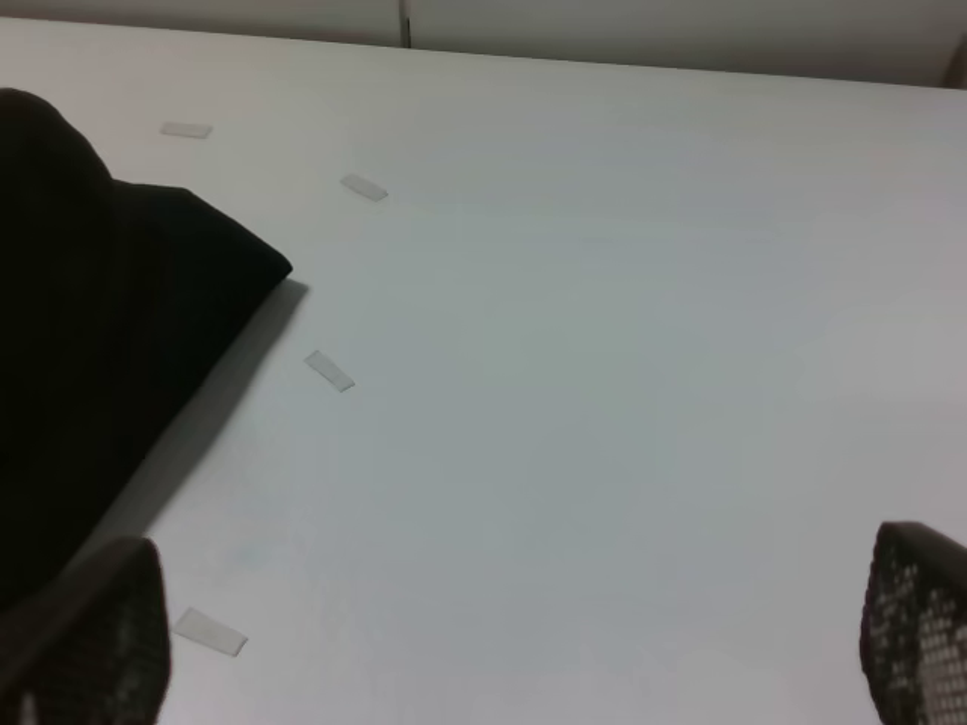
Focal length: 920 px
Is the black cloth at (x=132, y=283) positioned to the left or right of the gripper in this frame?
left
find the forward offset of the black cloth from the fingertips along the gripper's axis
Use millimetres.
roughly 302 mm
